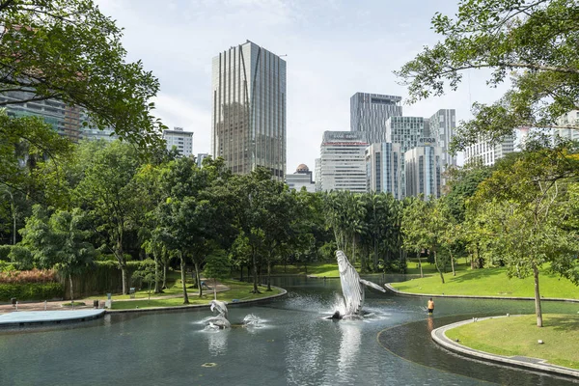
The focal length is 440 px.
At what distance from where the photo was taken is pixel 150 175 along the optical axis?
2026 inches

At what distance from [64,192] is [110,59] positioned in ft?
16.6

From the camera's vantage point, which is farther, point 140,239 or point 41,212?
point 140,239

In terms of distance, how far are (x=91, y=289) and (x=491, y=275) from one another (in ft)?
149

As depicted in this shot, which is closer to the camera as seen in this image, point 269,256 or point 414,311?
point 414,311

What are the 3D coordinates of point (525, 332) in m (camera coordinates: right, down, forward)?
(12.55, 7.42, 23.20)

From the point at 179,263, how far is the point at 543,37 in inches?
2655

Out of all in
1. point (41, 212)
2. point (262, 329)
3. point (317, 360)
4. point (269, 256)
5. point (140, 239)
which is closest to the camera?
point (317, 360)

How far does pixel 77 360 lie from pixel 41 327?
11.5 meters

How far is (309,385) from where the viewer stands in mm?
17203

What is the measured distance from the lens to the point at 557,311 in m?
34.0

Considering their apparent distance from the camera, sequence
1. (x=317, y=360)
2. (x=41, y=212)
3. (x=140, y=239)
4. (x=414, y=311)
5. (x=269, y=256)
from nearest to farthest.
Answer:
(x=317, y=360), (x=414, y=311), (x=41, y=212), (x=269, y=256), (x=140, y=239)

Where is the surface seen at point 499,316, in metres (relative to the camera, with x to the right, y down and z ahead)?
(15.38, 9.01, 31.95)

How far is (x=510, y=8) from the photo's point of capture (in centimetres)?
1238

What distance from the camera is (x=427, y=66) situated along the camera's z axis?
1568 centimetres

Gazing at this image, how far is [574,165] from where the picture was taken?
15.9 metres

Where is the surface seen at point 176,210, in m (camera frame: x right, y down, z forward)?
(-10.77, 1.70, 41.44)

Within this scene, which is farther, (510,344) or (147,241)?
(147,241)

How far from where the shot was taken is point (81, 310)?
3625cm

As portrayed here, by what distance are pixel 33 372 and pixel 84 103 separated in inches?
578

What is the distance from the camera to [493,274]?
51.5 metres

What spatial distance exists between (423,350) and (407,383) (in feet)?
20.3

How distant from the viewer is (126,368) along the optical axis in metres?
20.1
